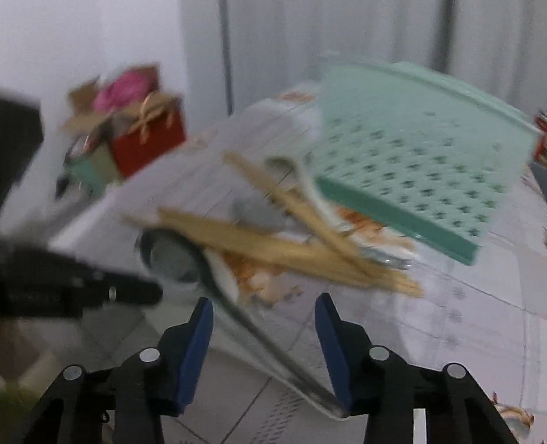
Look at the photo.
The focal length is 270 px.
Looking at pixel (41,166) and pixel (147,315), the camera sits closer to pixel (147,315).
In this photo, of pixel (162,60) and pixel (402,376), the more distant one is pixel (162,60).
As the crow flies, pixel (147,315) to pixel (41,166) is 142.5 cm.
